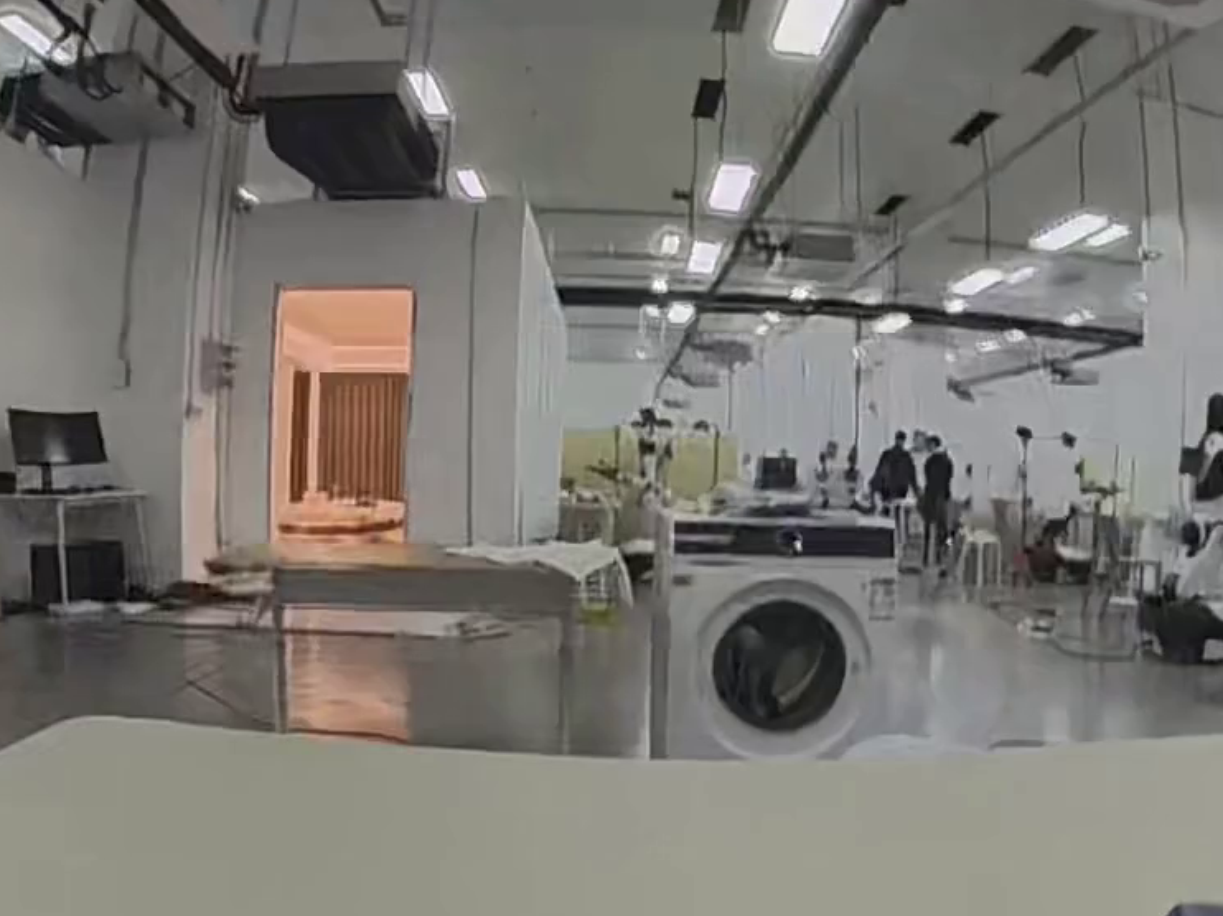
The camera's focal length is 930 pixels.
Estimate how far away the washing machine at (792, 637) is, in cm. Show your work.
Physical span ≈ 56.4 cm
Opposite edges: (669, 628), (884, 644)
Span in pixels = √((884 - 669)² + (644 - 628)²) = 216 px
Depth = focal length × physical span / span in pixels = 930 × 56.4 / 216 = 242.8 cm
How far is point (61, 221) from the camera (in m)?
5.346
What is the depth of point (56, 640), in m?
4.325
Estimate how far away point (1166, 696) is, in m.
4.174
